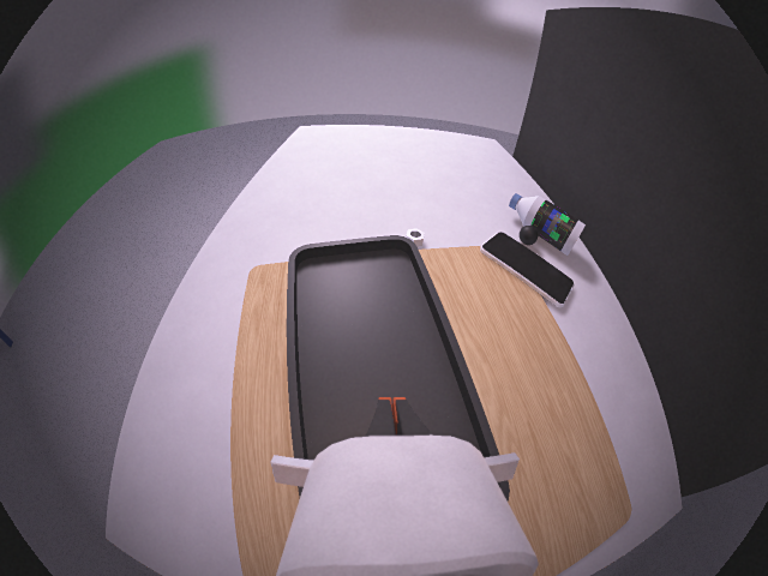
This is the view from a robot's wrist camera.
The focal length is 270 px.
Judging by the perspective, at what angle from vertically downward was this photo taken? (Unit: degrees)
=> 41
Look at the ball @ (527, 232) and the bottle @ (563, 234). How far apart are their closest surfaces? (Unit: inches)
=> 0.4
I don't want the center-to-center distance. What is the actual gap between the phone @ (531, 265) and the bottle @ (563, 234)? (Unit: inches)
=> 2.0
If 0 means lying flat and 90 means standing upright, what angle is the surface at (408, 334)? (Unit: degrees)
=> 0
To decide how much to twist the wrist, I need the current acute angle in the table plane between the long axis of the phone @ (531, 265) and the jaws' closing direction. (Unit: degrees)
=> 47
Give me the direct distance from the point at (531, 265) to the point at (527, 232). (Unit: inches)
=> 2.6
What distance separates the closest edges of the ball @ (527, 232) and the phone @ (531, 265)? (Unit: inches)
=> 0.4
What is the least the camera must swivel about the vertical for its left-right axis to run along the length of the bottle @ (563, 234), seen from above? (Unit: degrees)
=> 48
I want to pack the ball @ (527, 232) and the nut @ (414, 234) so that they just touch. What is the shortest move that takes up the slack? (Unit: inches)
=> 6.6
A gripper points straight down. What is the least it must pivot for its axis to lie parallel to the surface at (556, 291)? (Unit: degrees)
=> 90
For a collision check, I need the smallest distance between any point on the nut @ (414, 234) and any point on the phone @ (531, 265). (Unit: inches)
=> 3.5
